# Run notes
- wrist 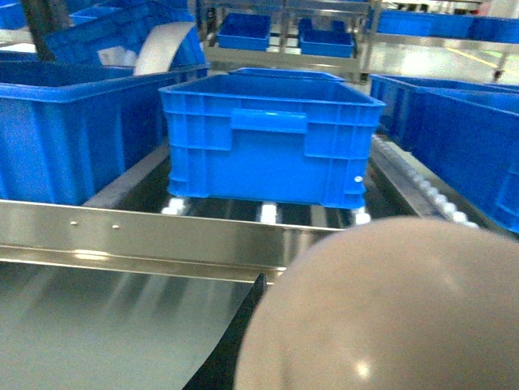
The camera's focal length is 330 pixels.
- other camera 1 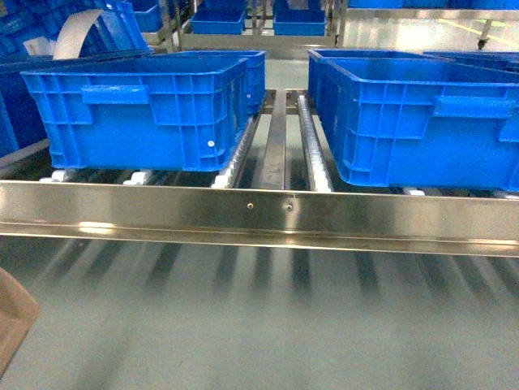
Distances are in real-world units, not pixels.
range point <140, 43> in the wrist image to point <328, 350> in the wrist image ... 93cm
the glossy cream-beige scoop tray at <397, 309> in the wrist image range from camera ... 7cm
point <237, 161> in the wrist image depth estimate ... 48cm
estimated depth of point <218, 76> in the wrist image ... 81cm
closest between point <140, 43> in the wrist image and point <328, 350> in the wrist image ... Point <328, 350> in the wrist image
